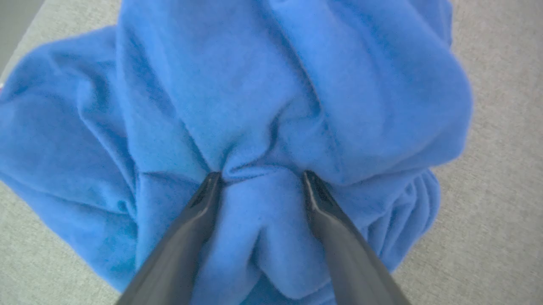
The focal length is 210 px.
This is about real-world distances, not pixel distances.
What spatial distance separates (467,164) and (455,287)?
7.3 centimetres

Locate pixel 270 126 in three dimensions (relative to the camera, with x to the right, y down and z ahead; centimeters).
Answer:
(0.0, -1.1, 9.7)

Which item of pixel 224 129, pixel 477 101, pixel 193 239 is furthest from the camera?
pixel 477 101

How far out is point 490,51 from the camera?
134mm

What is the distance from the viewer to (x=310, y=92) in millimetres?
92

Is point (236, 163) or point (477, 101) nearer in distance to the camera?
point (236, 163)

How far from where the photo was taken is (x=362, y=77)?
8.4 cm

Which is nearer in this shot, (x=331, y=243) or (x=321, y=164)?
(x=331, y=243)

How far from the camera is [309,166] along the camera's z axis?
10.1 cm

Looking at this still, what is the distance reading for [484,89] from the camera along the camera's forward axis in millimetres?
129

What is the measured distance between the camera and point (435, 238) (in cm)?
11.7

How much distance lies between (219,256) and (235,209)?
19 millimetres

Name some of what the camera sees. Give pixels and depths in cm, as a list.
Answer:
- garment (296,85): 9.1 cm

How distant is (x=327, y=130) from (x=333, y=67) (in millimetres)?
27

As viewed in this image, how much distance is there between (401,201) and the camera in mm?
104

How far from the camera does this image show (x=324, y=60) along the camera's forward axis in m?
0.08

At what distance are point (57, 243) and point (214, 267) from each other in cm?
11.9

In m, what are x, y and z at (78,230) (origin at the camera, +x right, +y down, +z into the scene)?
(-0.095, 0.040, 0.100)
